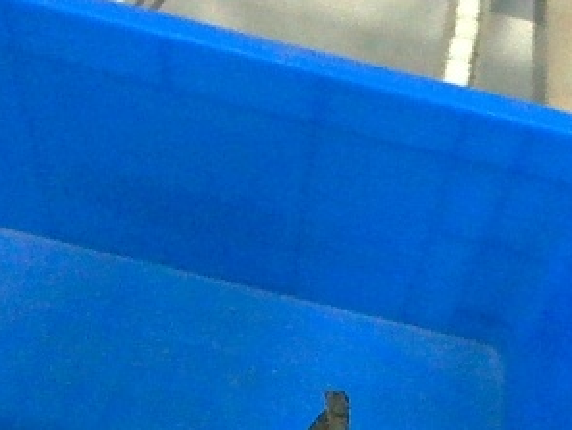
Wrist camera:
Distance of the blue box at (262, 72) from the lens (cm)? 34.9 centimetres
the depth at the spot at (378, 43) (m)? 1.032 metres
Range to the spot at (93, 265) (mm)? 456 millimetres
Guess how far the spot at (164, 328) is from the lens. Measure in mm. 433 millimetres
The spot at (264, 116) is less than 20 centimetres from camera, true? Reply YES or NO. NO
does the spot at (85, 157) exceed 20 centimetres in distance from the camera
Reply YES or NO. YES
